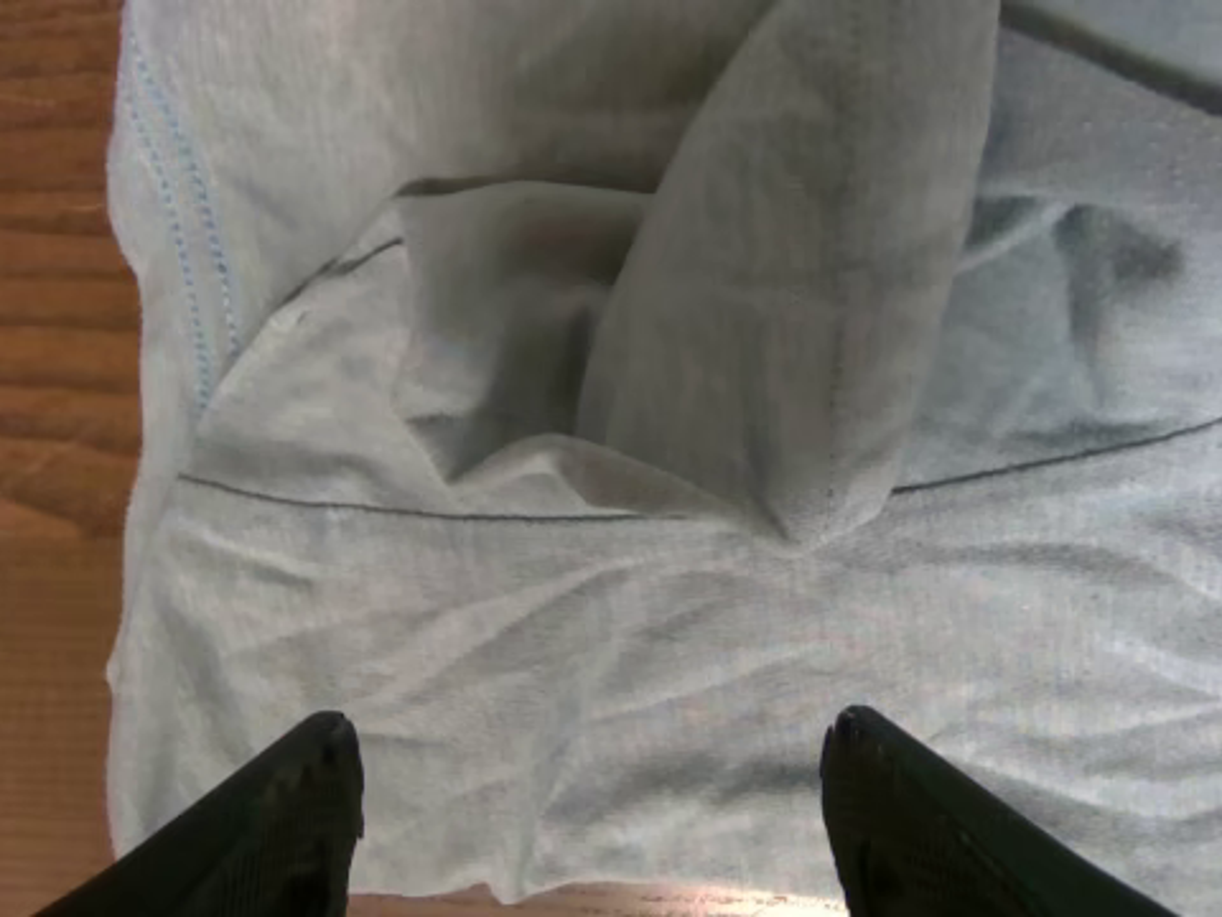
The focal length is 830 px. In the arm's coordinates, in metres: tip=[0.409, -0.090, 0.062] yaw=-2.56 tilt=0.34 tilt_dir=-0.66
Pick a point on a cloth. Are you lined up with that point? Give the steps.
Cloth: at (866, 485)
Spot straight below the gripper: (627, 582)
Offset right in the picture ≈ 0.044 m
Offset up in the picture ≈ 0.023 m
Picture right, in the arm's axes = (cos(yaw), sin(yaw)) = (cos(-2.56), sin(-2.56)) = (-0.836, -0.549)
Picture up, in the arm's axes = (-sin(yaw), cos(yaw)) = (0.549, -0.836)
Move = offset right × picture right + offset up × picture up = 0.044 × (-0.836, -0.549) + 0.023 × (0.549, -0.836) = (-0.024, -0.043) m
Target = tip + move = (0.409, -0.090) + (-0.024, -0.043) = (0.385, -0.133) m
Length of the move = √((-0.024)² + (-0.043)²) = 0.049 m
Lined up (within 0.02 m)? 0.049 ≥ 0.02, so no
